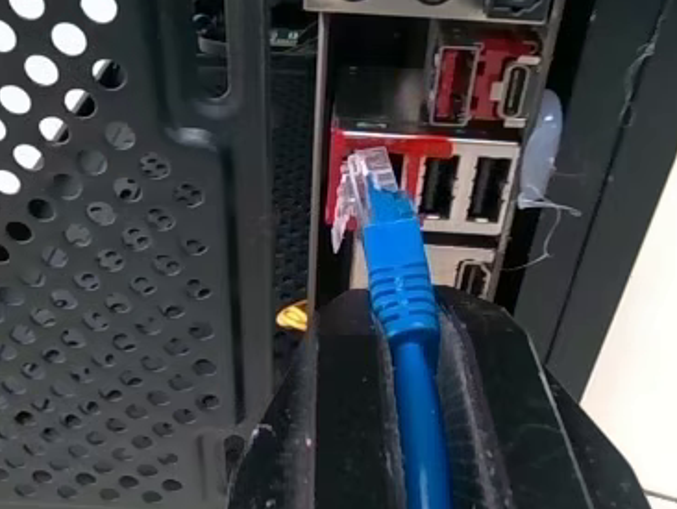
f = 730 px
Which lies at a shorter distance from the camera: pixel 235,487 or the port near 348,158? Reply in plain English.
It looks like pixel 235,487 is nearer.
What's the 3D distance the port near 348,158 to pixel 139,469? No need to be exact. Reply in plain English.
Somewhere around 104 mm.
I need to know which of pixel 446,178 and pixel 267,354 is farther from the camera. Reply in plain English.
pixel 267,354
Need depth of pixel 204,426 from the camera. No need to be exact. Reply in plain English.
Depth: 173 mm.
